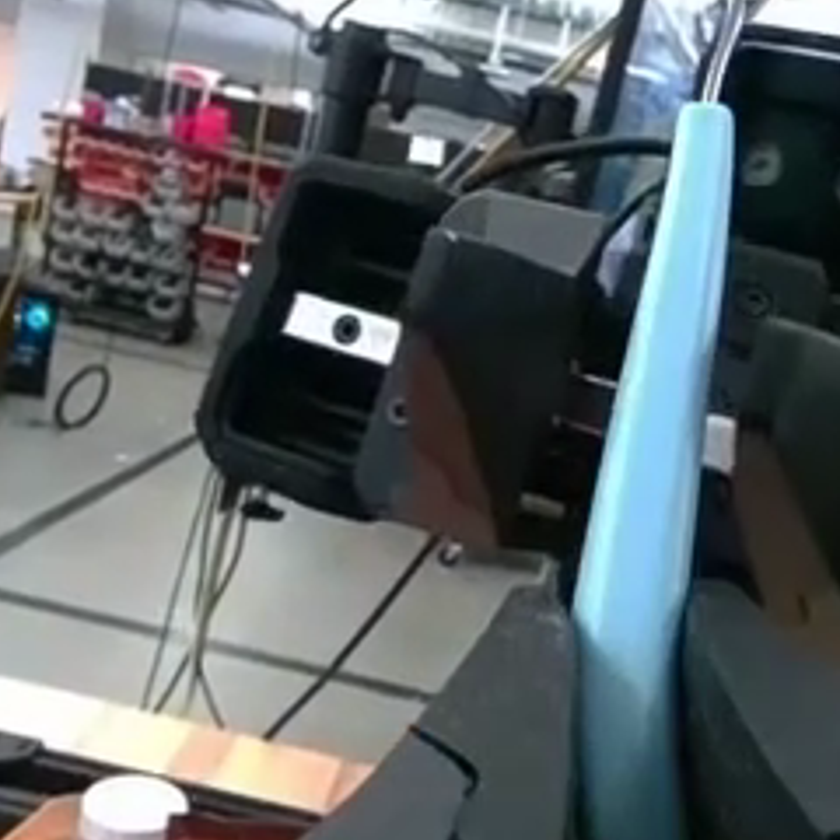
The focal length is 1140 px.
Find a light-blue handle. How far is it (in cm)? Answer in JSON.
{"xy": [635, 579], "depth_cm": 9.9}
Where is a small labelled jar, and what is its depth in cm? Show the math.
Location: (127, 806)
Edge pixels: (78, 818), (167, 836)
Size in the image = √((167 - 78)² + (836 - 818)²) = 91 px
Physical size ≈ 4.0 cm
Depth = focal length · physical size / size in the image = 1140 · 4.0 / 91 = 50.1 cm
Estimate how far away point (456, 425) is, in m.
0.158
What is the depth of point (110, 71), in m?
5.604
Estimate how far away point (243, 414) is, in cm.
21.9
